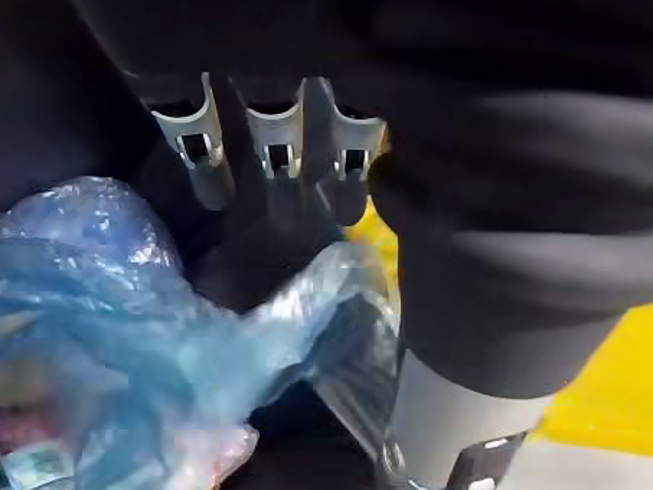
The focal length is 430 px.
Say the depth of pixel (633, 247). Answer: 58 mm.
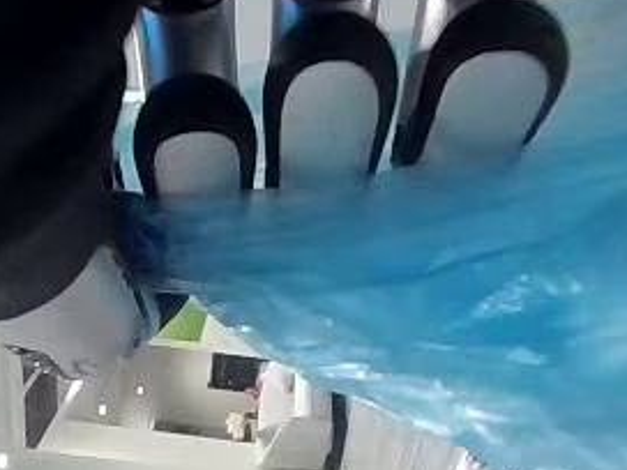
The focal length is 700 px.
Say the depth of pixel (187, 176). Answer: 105 mm.
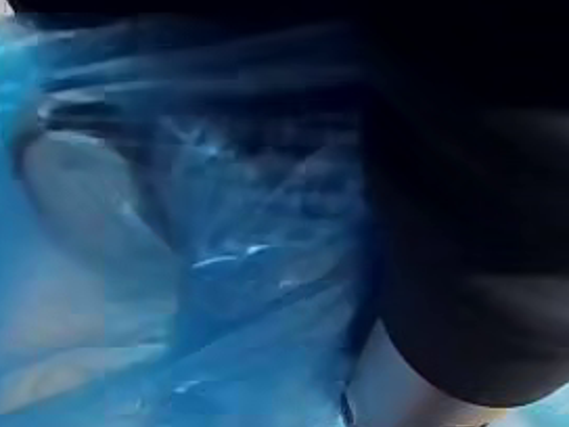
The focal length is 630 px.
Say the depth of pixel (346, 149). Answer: 104 mm.
